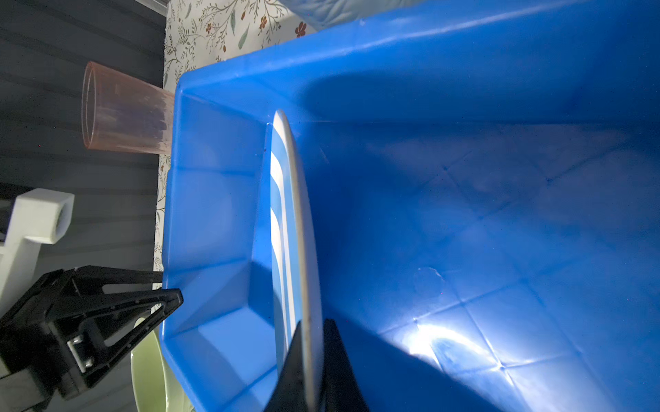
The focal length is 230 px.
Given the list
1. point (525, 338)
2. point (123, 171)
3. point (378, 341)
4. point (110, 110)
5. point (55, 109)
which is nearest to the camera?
point (525, 338)

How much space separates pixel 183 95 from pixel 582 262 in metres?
0.282

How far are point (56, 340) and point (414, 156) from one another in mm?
275

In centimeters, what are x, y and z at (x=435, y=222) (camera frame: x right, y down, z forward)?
(7.9, 1.4, 15.6)

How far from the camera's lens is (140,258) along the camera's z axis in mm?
551

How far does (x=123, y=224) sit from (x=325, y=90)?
58.8 cm

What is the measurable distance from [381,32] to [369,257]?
0.141 meters

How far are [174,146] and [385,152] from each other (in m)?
0.178

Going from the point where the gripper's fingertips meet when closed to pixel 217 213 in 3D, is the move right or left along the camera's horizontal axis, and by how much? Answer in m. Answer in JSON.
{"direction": "left", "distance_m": 0.103}

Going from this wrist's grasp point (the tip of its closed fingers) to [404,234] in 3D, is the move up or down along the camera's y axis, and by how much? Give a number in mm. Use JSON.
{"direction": "up", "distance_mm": 28}

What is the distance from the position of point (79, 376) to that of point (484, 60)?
29.8 cm

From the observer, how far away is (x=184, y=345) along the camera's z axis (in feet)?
0.725

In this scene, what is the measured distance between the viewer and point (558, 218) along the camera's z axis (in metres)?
0.121

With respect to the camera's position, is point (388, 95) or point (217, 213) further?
point (217, 213)

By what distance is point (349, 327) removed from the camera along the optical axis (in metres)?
0.195

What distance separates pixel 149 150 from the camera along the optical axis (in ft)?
0.923

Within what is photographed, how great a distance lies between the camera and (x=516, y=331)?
0.429 ft

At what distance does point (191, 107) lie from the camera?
0.201 m

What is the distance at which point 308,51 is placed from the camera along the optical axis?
0.358 feet

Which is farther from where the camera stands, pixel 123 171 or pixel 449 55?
pixel 123 171

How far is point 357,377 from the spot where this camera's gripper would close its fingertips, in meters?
0.133

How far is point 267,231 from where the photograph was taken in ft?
0.874

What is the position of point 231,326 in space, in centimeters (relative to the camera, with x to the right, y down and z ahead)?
(-9.5, 12.9, 25.3)

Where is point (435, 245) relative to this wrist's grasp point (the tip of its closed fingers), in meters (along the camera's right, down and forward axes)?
(0.080, -0.022, 0.062)

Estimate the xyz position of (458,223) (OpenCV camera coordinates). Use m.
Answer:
(0.090, 0.014, 0.148)

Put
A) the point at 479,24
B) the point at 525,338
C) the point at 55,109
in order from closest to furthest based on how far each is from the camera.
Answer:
the point at 479,24 → the point at 525,338 → the point at 55,109

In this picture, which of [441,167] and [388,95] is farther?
[441,167]
